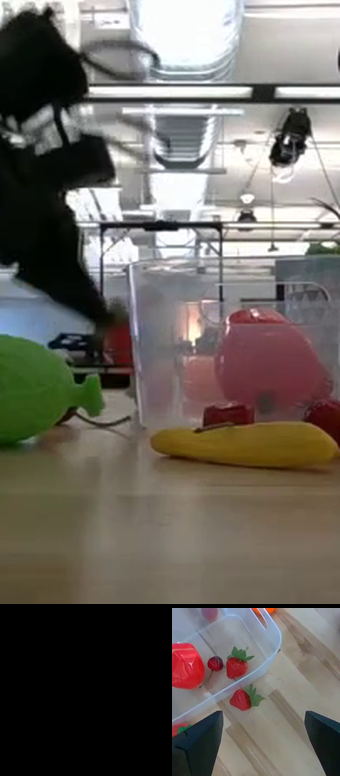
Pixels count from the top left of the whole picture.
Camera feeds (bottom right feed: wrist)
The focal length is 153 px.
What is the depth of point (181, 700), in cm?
24.2
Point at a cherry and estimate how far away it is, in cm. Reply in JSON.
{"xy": [215, 663], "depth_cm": 22.6}
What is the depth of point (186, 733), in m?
0.070
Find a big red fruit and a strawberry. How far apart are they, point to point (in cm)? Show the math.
Big red fruit: at (182, 665), depth ≈ 19.1 cm
Strawberry: at (237, 662), depth ≈ 21.4 cm
Offset in the image plane ≈ 6.7 cm
Depth offset = 21.4 - 19.1 = 2.3 cm
Total distance = √(offset in the image plane² + depth offset²) = √(6.7² + 2.3²) = 7.1 cm
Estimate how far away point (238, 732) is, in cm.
22.8
